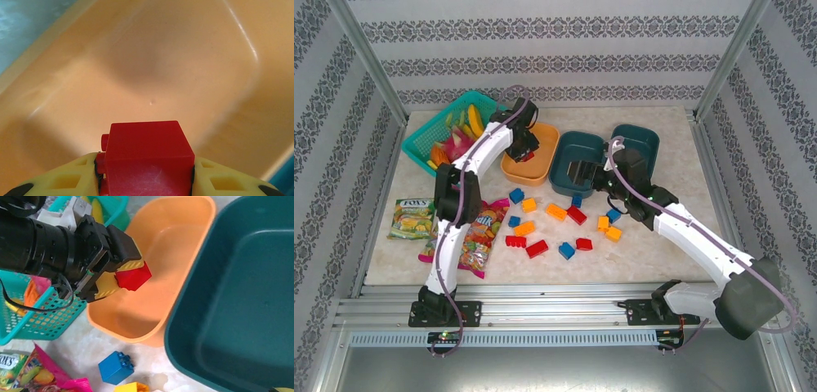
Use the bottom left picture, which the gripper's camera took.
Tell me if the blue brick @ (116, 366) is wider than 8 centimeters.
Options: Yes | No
No
